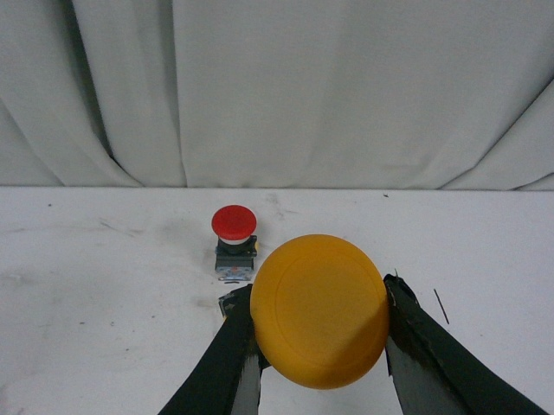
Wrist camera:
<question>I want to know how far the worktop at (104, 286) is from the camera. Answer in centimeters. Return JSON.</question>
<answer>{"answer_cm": 32.7}</answer>
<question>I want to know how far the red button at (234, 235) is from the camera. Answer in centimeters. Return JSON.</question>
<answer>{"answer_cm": 29.0}</answer>
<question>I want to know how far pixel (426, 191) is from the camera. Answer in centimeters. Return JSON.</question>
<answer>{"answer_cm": 45.6}</answer>
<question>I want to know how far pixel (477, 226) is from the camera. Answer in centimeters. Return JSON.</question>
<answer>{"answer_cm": 42.1}</answer>
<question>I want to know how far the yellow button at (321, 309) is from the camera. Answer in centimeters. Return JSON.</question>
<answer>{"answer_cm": 8.4}</answer>
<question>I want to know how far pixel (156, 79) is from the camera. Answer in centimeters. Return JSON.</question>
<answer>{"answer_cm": 29.0}</answer>
